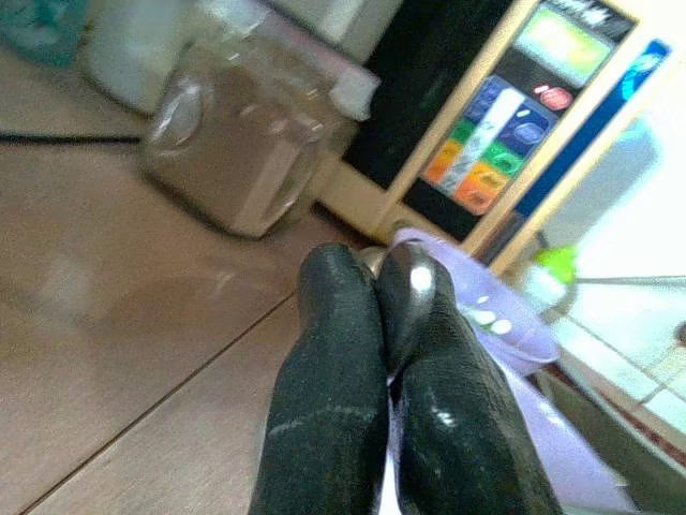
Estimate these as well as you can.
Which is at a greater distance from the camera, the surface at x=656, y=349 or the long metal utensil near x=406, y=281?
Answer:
The surface at x=656, y=349 sits farther back.
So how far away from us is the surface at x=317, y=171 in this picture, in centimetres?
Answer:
I'd estimate 32.7 centimetres.
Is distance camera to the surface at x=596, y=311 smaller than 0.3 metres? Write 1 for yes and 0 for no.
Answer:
0
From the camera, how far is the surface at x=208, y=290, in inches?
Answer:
It's 10.3 inches away.
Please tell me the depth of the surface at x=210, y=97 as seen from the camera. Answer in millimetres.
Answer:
The camera is 280 millimetres from the surface at x=210, y=97.
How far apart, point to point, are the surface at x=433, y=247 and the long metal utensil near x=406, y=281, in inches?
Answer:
Close to 12.1 inches.
